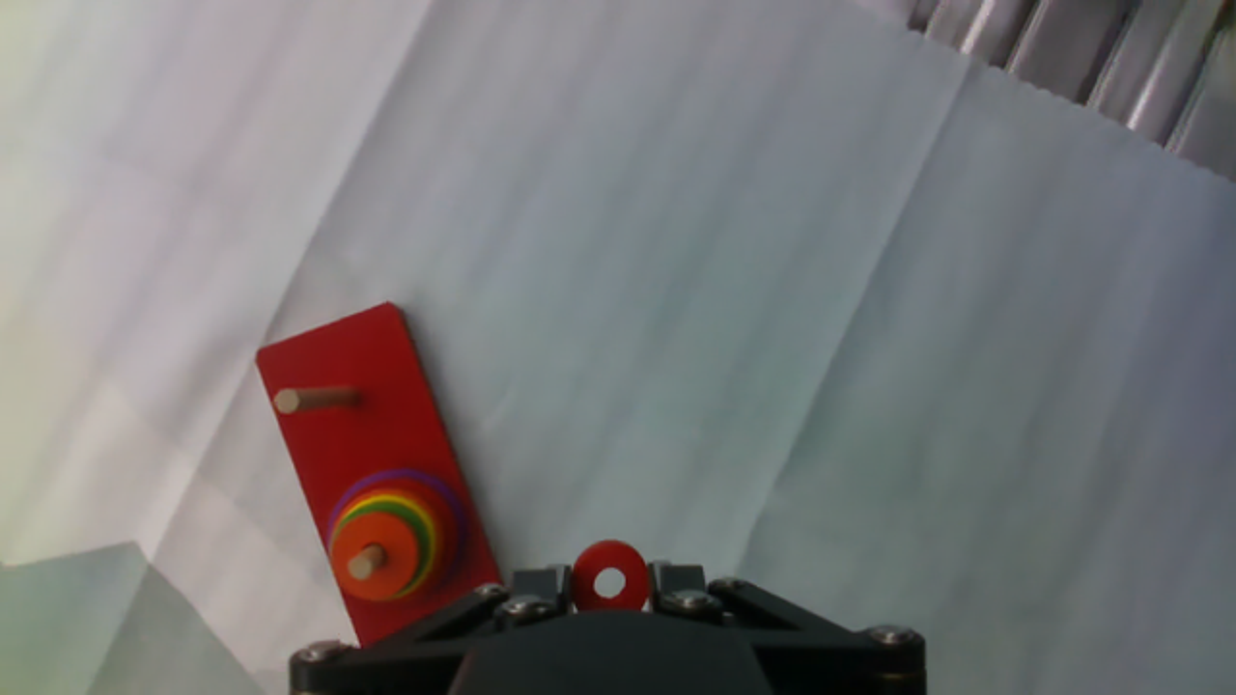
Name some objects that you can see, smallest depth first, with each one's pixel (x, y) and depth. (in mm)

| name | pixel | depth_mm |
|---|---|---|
| orange ring | [394, 535] | 304 |
| red wooden peg board | [394, 425] | 348 |

